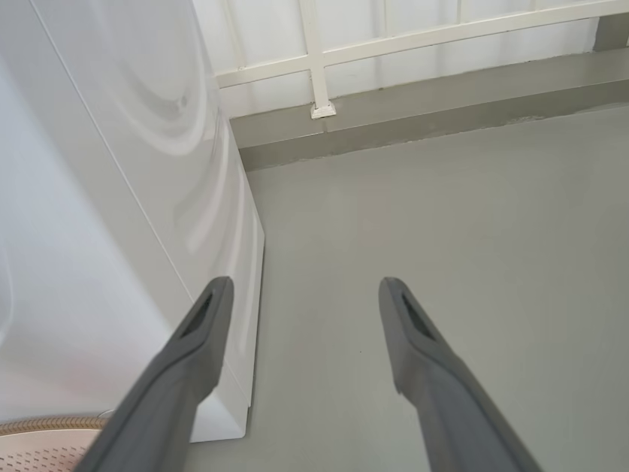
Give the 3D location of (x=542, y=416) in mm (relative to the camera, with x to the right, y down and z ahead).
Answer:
(266, 212, 442)

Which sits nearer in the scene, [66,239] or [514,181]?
[66,239]

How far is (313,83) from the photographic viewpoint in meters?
0.970

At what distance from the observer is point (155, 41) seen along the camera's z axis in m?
0.360

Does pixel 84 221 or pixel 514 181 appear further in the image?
pixel 514 181

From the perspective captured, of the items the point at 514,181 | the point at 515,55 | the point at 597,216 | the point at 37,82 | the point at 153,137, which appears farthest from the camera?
the point at 515,55

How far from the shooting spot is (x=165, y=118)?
35.9 cm

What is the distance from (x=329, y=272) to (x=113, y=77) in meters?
0.485

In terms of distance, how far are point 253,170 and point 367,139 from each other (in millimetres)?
324

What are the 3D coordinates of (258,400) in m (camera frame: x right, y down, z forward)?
(-0.078, 0.231, 0.514)

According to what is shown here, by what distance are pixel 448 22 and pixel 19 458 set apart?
1.243m

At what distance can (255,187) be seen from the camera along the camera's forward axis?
957mm

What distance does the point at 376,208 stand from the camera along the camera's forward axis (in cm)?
79.8

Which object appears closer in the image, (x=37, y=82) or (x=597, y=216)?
(x=37, y=82)

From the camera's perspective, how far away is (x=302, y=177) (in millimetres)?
953

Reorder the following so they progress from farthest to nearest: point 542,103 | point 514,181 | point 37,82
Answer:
point 542,103
point 514,181
point 37,82

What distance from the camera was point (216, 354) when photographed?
0.265ft

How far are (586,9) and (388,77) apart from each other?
1.694 feet

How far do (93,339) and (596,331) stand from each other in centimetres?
60.7

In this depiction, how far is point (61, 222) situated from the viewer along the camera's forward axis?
235 millimetres

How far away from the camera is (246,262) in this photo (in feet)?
1.939

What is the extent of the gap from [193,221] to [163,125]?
0.103 m

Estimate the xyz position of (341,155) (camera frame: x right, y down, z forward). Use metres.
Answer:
(0.074, -0.218, 1.001)
